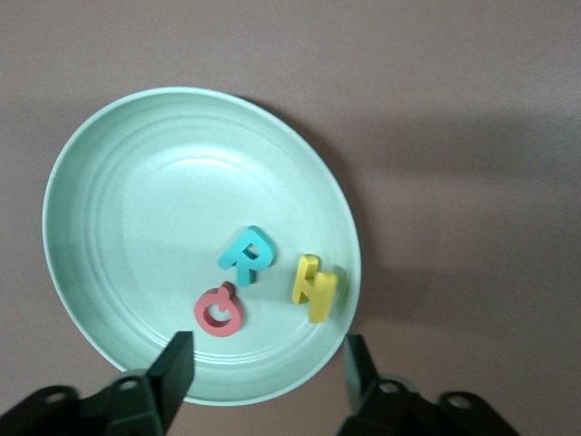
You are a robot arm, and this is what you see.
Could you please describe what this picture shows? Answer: A mint green plate holding a few colourful letter shapes sits on a plain brownish-grey surface, with the black jaws of a gripper at the bottom edge.
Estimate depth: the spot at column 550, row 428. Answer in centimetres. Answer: approximately 22.3 cm
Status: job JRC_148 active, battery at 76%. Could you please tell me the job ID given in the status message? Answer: JRC_148
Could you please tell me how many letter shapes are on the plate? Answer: There are three letter shapes on the plate.
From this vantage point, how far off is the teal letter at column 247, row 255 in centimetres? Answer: approximately 22.3 cm
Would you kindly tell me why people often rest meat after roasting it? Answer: Resting helps the meat keep more of its juices when it is cut.
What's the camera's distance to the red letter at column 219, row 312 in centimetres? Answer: approximately 24.3 cm
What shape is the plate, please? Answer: The plate is round.
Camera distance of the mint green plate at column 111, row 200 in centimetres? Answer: approximately 23.7 cm
